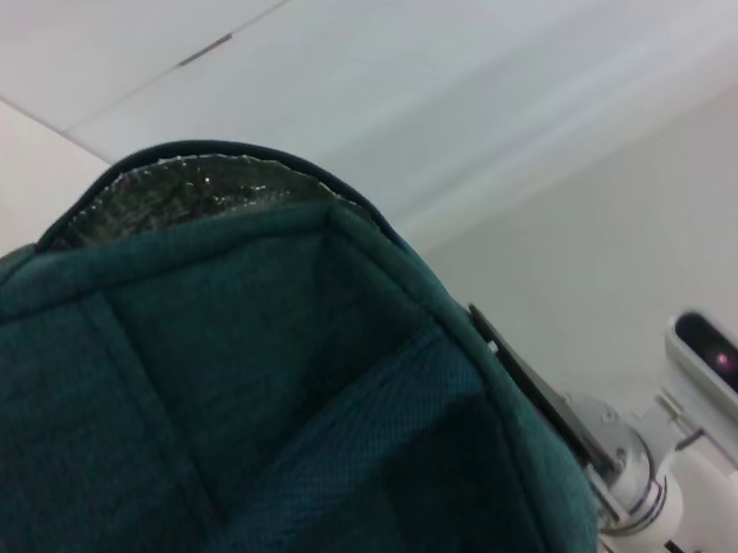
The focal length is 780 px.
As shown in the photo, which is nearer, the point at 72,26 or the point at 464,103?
the point at 72,26

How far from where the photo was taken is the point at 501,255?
152.3 cm

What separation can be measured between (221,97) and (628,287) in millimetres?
1098

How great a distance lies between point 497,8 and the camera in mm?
718

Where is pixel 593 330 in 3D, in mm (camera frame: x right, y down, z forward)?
(431, 105, 1519)

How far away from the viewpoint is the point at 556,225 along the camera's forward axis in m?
1.518

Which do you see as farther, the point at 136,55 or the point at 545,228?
the point at 545,228

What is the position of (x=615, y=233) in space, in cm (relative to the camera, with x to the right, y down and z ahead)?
(47.1, -8.2, 151.2)

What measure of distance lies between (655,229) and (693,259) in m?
0.089

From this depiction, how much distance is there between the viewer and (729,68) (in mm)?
1353

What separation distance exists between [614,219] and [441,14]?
36.90 inches

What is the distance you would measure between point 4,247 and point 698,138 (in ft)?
4.502

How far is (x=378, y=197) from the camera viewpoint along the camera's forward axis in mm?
1054

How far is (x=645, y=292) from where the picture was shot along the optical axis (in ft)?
4.958

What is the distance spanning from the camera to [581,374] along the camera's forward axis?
4.988ft

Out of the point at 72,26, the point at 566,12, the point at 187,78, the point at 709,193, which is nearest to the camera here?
the point at 72,26

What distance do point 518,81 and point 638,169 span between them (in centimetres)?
67.9

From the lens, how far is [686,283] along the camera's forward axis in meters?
1.503

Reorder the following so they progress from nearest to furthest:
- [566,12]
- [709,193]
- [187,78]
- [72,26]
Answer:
[72,26], [187,78], [566,12], [709,193]

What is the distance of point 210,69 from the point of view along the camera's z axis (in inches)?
22.56

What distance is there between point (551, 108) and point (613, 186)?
1.613 feet

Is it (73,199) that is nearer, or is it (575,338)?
(73,199)

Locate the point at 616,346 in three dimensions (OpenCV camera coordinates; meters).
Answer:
(0.474, 0.134, 1.517)
